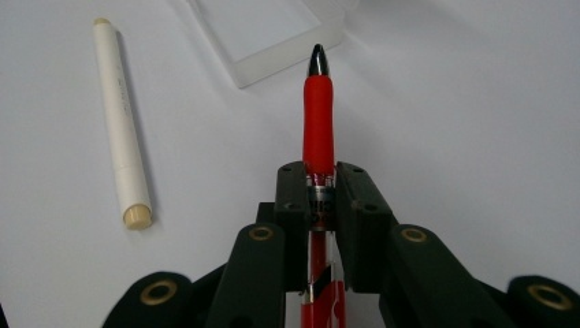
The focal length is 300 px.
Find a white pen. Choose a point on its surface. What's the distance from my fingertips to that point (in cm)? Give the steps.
Where the fingertips would meet: at (313, 181), depth ≈ 11.2 cm
White pen: at (122, 123), depth ≈ 15.5 cm
Forward = object depth - fingertip depth = 15.5 - 11.2 = 4.3 cm
Right of the fingertips ≈ -9.6 cm
Down from the fingertips ≈ -2.8 cm
Distance = √(forward² + right² + down²) = √(4.3² + (-9.6)² + (-2.8)²) = 10.9 cm
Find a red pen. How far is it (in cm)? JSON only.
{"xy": [318, 116], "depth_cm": 9.4}
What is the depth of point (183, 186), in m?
0.145
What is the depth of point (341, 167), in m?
0.092
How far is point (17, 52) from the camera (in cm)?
20.0
